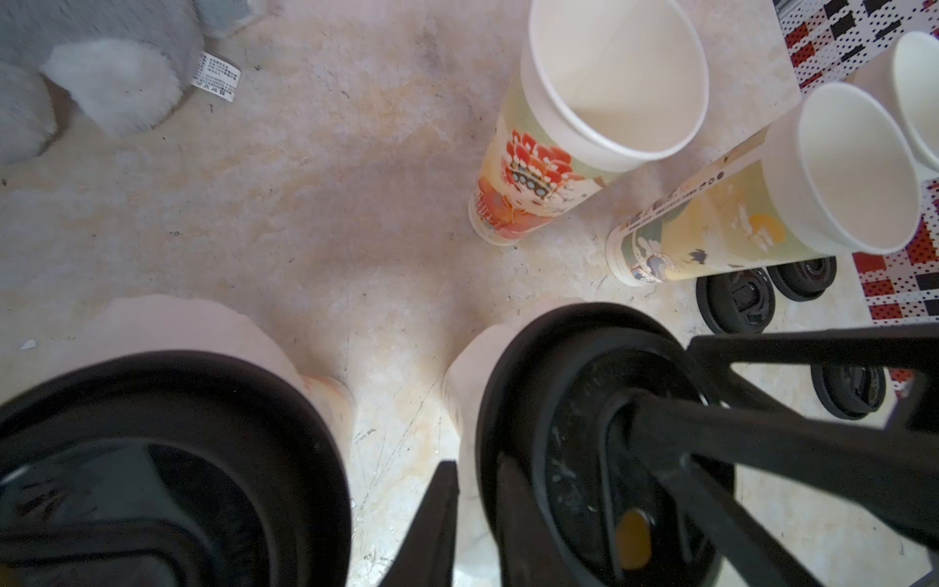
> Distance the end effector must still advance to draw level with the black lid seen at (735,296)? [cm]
Around 23.3 cm forward.
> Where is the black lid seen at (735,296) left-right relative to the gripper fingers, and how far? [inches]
Roughly 10.4 in to the right for the black lid seen at (735,296).
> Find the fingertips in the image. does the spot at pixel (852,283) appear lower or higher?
The spot at pixel (852,283) is higher in the image.
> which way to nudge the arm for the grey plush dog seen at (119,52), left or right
Left.
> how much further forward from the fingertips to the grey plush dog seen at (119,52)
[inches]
It's 6.9 in.
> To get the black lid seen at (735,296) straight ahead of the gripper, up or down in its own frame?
In gripper coordinates, the vertical direction toward the black lid seen at (735,296) is down.
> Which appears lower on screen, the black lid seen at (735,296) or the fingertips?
In the photo, the fingertips appear lower than the black lid seen at (735,296).
